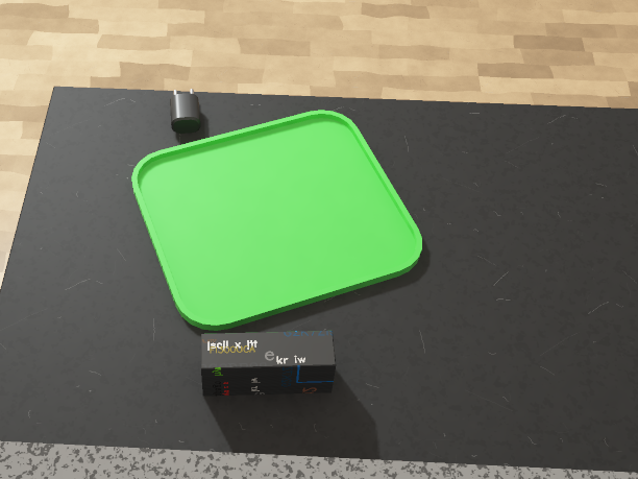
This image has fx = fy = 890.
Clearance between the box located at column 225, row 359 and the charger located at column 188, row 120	29.5 centimeters
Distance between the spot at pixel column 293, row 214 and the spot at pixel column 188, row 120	16.7 centimeters
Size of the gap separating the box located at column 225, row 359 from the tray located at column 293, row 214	3.4 centimeters
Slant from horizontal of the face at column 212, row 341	0 deg
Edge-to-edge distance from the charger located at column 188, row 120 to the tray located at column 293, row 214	1.9 centimeters
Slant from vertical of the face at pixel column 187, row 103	87 deg
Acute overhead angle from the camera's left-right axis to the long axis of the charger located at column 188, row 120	82 deg
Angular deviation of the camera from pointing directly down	37 deg
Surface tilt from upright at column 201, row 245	90 deg
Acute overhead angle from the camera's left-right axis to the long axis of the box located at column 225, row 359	5 deg
